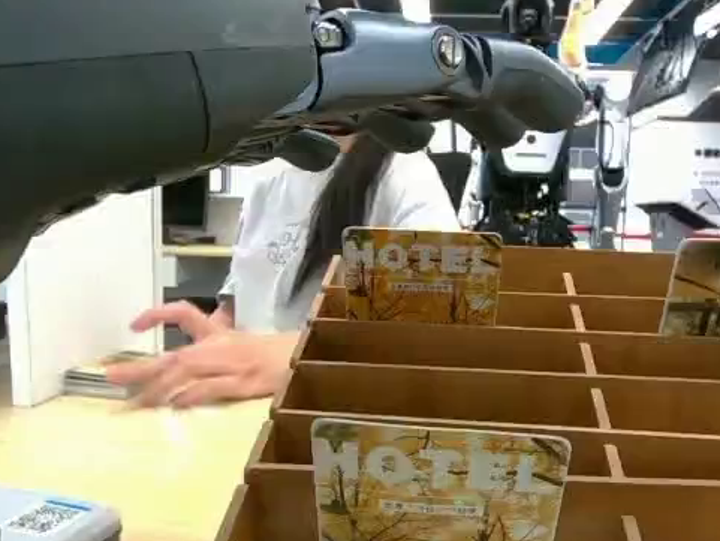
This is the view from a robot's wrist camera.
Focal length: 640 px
<question>How far off is the spot at (677, 35) from the card at (437, 501)?</question>
<answer>442.7 cm</answer>
<question>Which is the closer of the two, the spot at (66, 303) or the card at (437, 501)?</question>
<answer>the card at (437, 501)</answer>
<question>Tell me the distance from the viewpoint to the rack at (609, 448).</question>
<answer>16.8 cm</answer>
